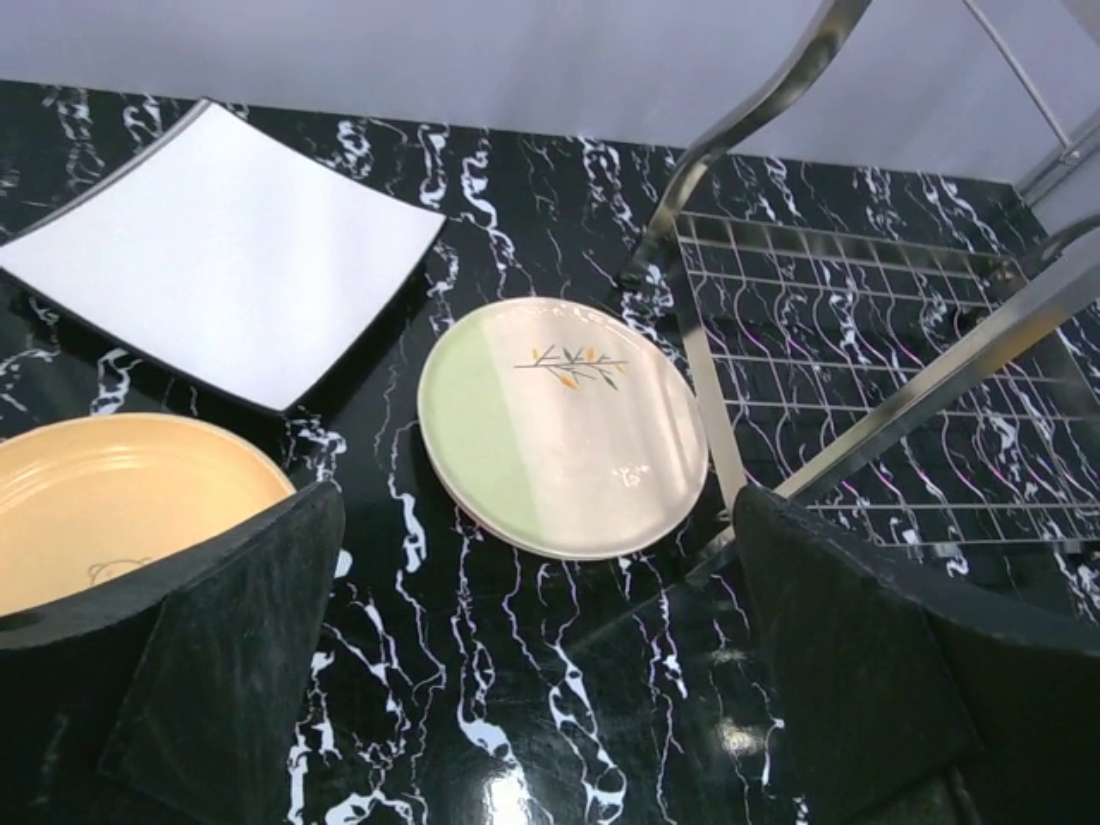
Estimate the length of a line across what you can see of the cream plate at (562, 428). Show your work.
Physical size ≈ 20.9 cm
Opposite edges: (457, 325), (664, 533)
Size in the image = sqrt((664 - 457)^2 + (533 - 325)^2) = 293 px
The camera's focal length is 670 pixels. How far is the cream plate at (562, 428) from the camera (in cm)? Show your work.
Distance from the camera = focal length * physical size / size in the image = 670 * 20.9 / 293 = 47.8 cm
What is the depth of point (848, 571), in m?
0.096
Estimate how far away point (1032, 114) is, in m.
0.779
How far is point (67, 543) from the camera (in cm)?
36.0
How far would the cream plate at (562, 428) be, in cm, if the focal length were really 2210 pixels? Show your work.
Distance from the camera = focal length * physical size / size in the image = 2210 * 20.9 / 293 = 157.6 cm
